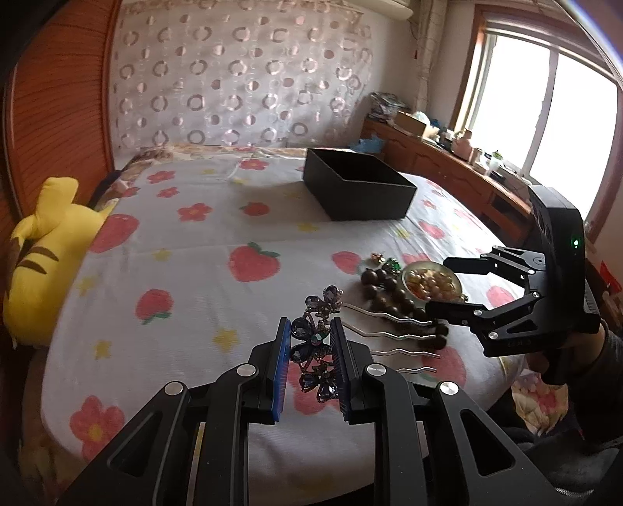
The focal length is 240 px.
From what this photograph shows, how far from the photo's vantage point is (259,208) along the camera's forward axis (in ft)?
0.960

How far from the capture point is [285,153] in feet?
4.152

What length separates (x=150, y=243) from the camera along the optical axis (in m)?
0.213

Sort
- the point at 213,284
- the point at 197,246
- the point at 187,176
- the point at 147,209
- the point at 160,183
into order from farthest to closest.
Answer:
the point at 187,176
the point at 160,183
the point at 147,209
the point at 197,246
the point at 213,284

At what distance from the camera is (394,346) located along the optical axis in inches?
6.93

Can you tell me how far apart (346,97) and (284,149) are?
1074 mm

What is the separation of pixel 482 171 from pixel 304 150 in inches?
46.17

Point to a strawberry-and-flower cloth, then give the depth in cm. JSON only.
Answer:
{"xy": [195, 273], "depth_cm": 19.7}

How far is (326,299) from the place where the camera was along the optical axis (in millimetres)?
127

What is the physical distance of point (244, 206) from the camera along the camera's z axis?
0.950 feet

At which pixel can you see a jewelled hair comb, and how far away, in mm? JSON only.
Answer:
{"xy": [317, 350], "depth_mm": 117}

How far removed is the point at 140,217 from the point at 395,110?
7.454ft

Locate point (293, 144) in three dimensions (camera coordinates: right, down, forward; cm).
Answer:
(-16.8, -112.0, 202.6)

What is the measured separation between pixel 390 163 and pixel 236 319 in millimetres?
2046

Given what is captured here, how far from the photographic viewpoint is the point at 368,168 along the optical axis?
388 mm

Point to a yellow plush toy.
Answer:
[43,249]

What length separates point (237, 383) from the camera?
0.069m

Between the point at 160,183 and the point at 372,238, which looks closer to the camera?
the point at 372,238

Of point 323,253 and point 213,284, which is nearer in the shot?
point 213,284

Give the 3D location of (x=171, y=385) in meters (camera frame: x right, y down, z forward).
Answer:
(-0.047, 0.041, 0.063)

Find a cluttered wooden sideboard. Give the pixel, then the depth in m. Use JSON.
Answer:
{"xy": [448, 164], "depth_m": 1.315}
